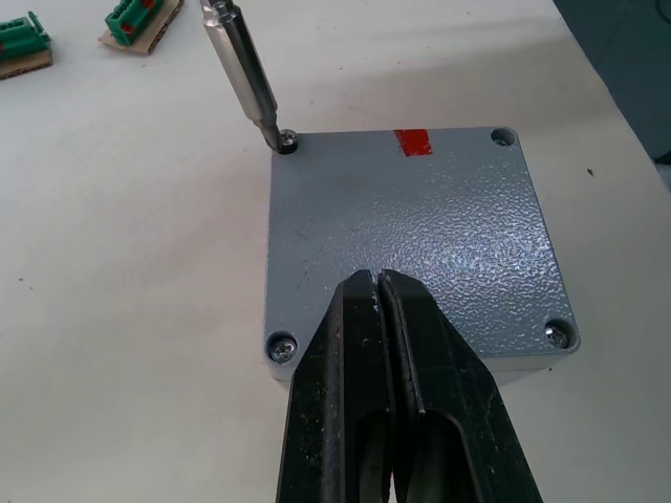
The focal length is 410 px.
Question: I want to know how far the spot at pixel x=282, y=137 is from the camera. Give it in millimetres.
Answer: 121 mm

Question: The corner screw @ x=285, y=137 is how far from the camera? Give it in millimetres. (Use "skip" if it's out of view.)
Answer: 121 mm

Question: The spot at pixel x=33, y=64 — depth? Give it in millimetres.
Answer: 210 mm

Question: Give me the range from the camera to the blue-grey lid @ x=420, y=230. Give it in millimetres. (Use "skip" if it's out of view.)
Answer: 108 mm

